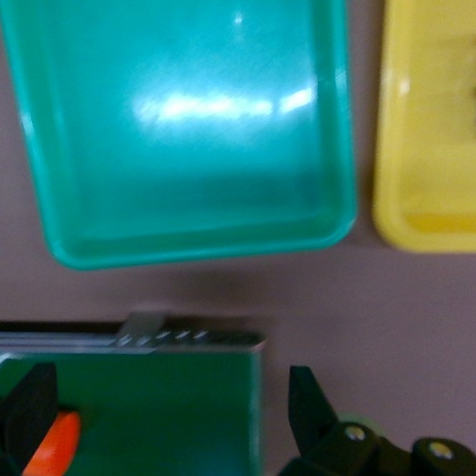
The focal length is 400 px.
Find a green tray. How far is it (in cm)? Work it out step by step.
Position in the image: (189, 116)
Edge pixels: (22, 127), (350, 110)
Apparent span = √((350 - 22)² + (127 - 110)²) = 328 px
Physical span ≈ 25.4 cm
Depth = focal length × physical span / apparent span = 400 × 25.4 / 328 = 31.0 cm
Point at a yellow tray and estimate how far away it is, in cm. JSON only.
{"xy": [446, 208], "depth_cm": 31.7}
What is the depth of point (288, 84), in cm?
30.9
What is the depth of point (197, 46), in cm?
30.9
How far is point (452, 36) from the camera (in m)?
0.289
